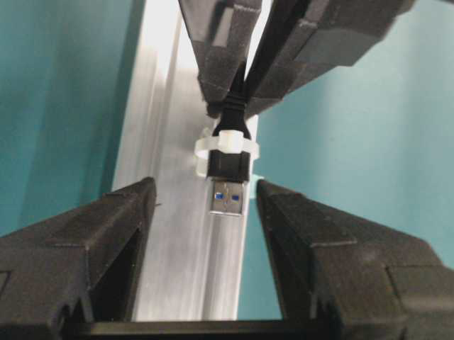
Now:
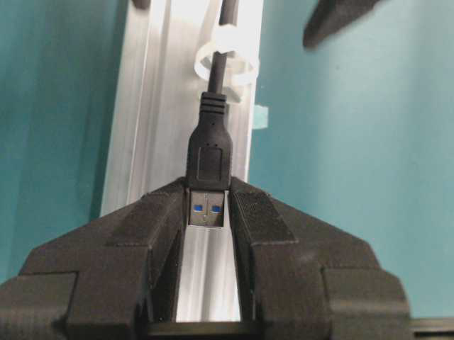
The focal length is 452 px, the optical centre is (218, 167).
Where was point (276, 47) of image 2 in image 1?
[272, 114]
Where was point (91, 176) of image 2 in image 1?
hidden
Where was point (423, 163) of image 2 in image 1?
[417, 234]
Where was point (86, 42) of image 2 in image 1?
[83, 104]
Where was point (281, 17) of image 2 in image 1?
hidden
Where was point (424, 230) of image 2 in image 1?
hidden
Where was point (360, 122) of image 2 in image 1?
[354, 192]
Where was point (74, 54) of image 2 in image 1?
[69, 116]
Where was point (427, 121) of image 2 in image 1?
[421, 191]
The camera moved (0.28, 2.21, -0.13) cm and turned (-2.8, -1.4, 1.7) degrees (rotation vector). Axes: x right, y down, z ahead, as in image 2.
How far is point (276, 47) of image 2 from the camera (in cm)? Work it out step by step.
Match in image 1: (272, 114)
Lens distortion: small
Without the rotation = (272, 114) rotated by (2.8, 1.4, -1.7) degrees = (282, 89)
Parallax in y = 89 - 47 = 42 px
Pixels from centre = 89 - 167 = -78 px
Depth = (focal length * move down - pixels from centre * move ahead) / parallax = (452 * 2.21 - (-78) * (-0.13)) / 42 = (998.92 - 10.14) / 42 = 988.78 / 42 = 23.5 cm
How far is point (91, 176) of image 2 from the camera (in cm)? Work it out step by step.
Match in image 1: hidden, so can't triangulate
Depth ~ 21.4 cm
